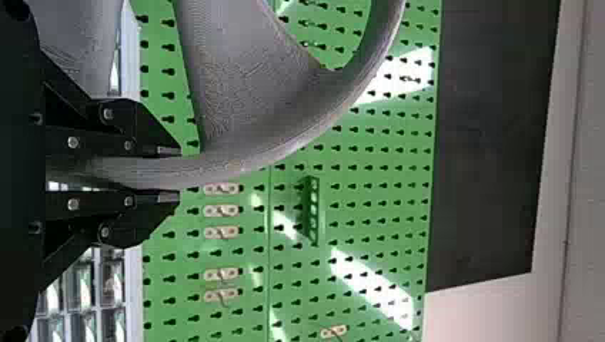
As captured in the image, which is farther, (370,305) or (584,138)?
(584,138)

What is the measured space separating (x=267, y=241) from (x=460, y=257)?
2.339 feet

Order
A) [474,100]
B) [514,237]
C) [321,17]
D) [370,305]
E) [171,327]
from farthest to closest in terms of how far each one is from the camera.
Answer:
[514,237]
[474,100]
[370,305]
[321,17]
[171,327]

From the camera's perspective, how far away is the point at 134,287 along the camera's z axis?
557 millimetres

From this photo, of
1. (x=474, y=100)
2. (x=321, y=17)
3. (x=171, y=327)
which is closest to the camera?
(x=171, y=327)

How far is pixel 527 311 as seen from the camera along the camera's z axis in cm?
122.2

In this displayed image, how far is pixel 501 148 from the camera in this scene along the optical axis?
110.0 cm

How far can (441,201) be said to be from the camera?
3.318ft

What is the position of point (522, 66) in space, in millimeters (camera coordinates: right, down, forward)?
(799, -394, 1113)

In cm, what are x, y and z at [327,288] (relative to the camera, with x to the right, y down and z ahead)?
(6.2, 30.3, 81.0)

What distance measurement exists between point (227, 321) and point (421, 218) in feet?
1.963

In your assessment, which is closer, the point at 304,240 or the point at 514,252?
the point at 304,240

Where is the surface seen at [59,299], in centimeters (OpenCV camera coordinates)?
(-37.0, 19.1, 46.0)

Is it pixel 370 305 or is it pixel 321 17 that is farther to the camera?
pixel 370 305

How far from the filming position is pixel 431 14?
2.838ft

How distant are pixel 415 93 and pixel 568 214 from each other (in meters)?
0.975

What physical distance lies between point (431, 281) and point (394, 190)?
38.3cm

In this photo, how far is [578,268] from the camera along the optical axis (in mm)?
1260

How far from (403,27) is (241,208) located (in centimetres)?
64.7

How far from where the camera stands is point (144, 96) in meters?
0.633

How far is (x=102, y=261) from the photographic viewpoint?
1.578 ft

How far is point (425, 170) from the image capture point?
0.901 m

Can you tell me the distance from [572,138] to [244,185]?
1.362 meters
